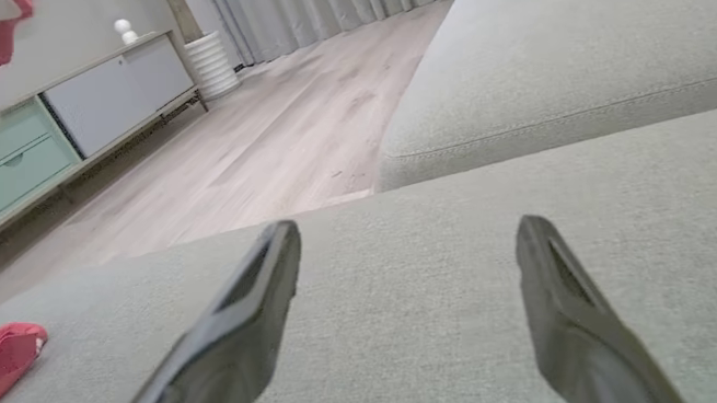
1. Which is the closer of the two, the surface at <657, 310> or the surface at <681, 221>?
surface at <657, 310>
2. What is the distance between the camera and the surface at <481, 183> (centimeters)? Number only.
38.3
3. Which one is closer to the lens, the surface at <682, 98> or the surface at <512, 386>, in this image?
surface at <512, 386>
